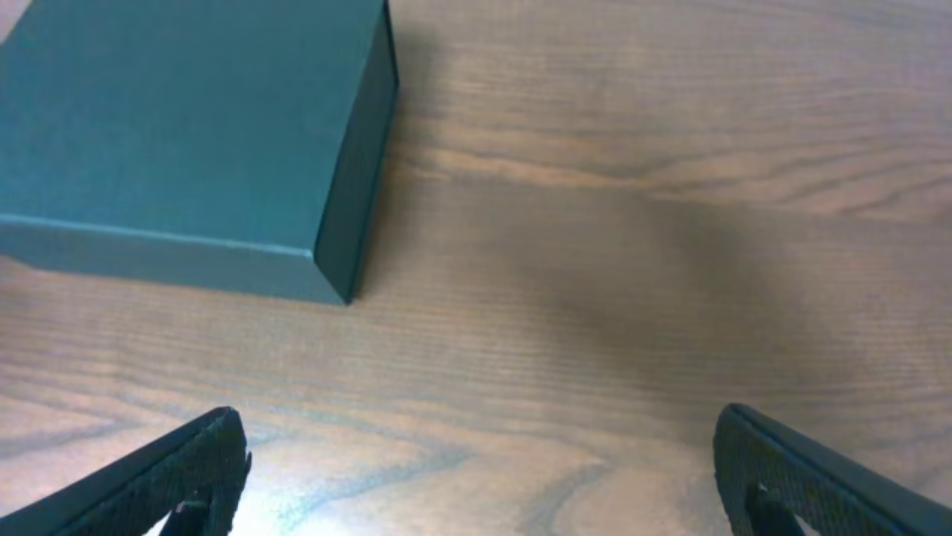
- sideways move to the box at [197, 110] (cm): 14 to the left
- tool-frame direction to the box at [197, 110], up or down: up
